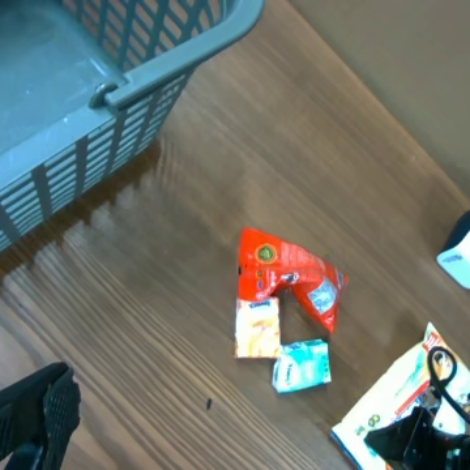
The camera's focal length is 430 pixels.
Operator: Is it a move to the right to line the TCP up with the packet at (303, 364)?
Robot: yes
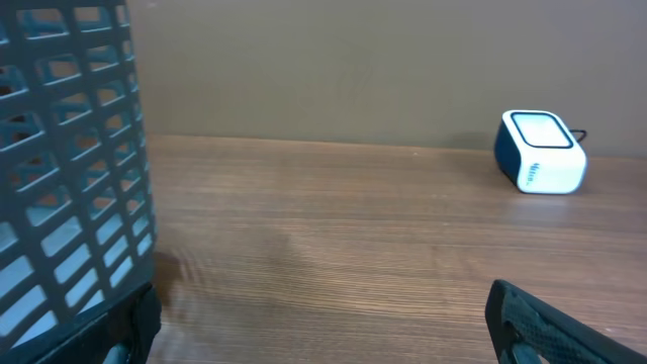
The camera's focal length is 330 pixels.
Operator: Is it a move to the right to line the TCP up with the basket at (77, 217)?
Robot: no
